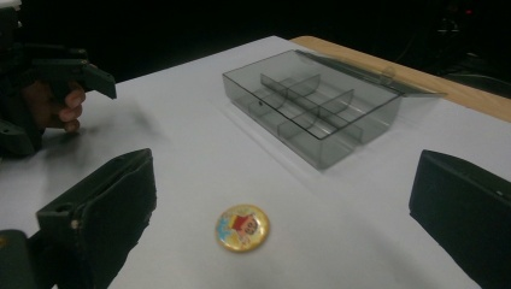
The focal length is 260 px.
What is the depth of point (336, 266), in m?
0.19
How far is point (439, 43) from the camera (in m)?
1.50
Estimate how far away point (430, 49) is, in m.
1.42
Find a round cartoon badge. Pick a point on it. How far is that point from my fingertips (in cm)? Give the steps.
Where the fingertips would meet: at (275, 159), depth ~ 11.2 cm
Round cartoon badge: at (241, 230), depth ~ 21.0 cm
Forward = object depth - fingertip depth = 21.0 - 11.2 = 9.8 cm
Right of the fingertips ~ -2.0 cm
Down from the fingertips ~ 6.3 cm
Straight-line distance = sqrt(forward**2 + right**2 + down**2) = sqrt(9.8**2 + (-2.0)**2 + 6.3**2) = 11.8 cm
